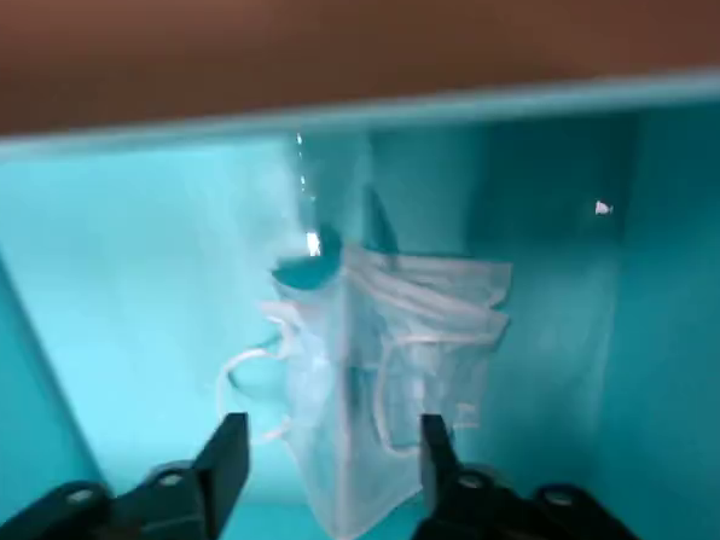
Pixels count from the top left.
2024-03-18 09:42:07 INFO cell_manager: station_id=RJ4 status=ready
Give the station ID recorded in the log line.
The station ID is RJ4.
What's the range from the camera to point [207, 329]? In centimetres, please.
23.5 cm
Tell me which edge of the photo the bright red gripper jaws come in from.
The gripper jaws are black, not bright red, and they come in from the bottom edge.
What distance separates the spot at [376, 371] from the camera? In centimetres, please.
20.0 cm
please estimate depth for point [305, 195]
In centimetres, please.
20.0 cm
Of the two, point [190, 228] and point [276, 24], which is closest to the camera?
Point [276, 24]
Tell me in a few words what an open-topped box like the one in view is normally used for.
Holding or storing things
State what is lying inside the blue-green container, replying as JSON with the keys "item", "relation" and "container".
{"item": "face mask", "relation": "in", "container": "blue-green box"}
